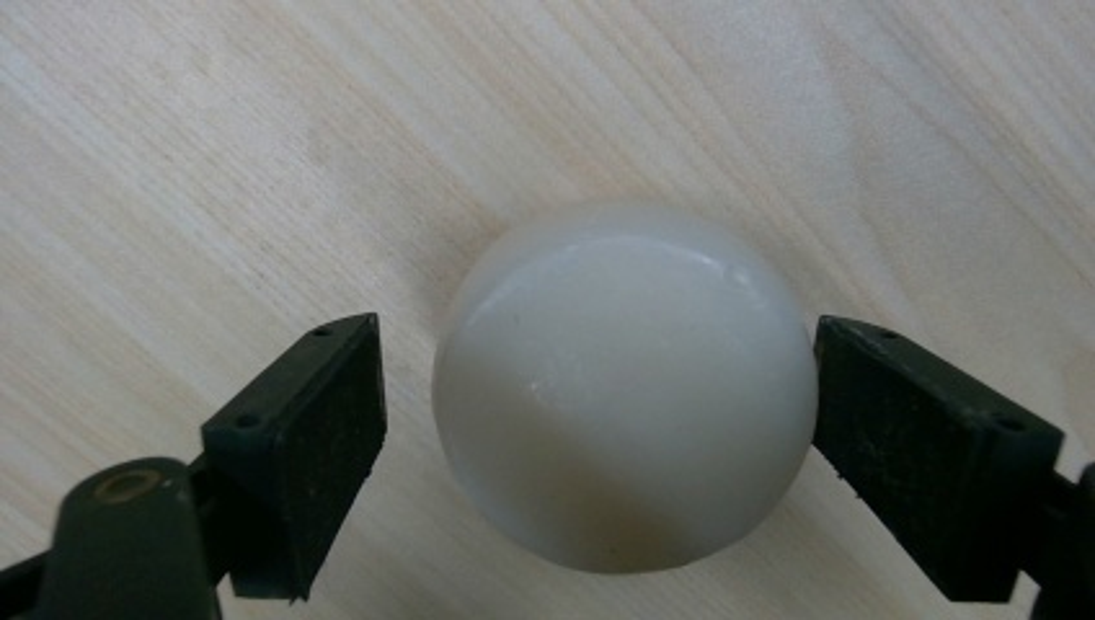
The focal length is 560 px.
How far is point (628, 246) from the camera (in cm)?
7.6
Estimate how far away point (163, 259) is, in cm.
13.2
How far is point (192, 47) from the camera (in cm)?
11.7
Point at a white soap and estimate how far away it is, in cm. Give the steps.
Pixel: (626, 373)
Endpoints: (435, 388), (814, 388)
Span in the image = 814 − 435 = 379 px
True span ≈ 5.6 cm
Depth = focal length × true span / span in the image = 560 × 5.6 / 379 = 8.3 cm
